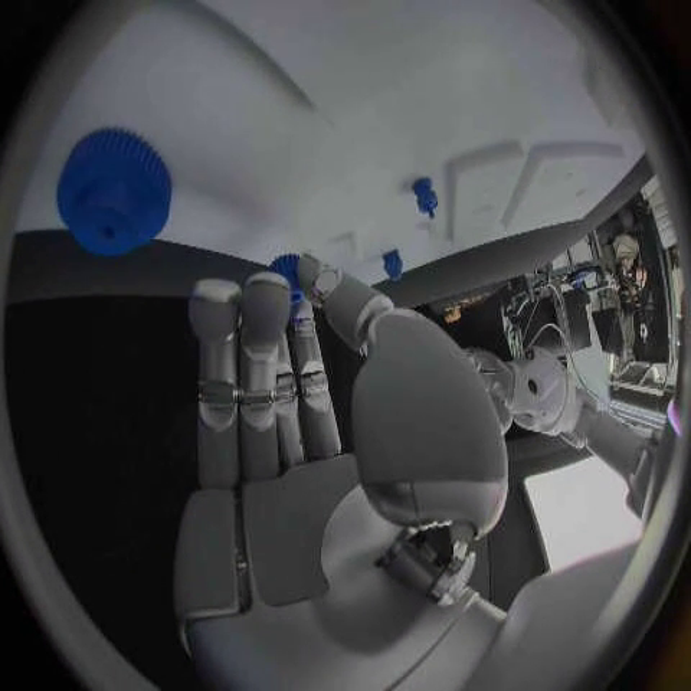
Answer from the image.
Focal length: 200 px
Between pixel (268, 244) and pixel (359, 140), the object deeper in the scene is pixel (268, 244).
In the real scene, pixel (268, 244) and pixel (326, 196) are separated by 2.3 in, point to point.
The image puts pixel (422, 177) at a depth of 4.0 in.
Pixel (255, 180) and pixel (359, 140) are 2.1 in apart.
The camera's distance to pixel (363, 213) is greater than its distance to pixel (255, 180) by 2.0 in.
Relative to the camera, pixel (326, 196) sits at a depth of 4.2 in.
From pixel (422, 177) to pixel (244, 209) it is 4.4 in.
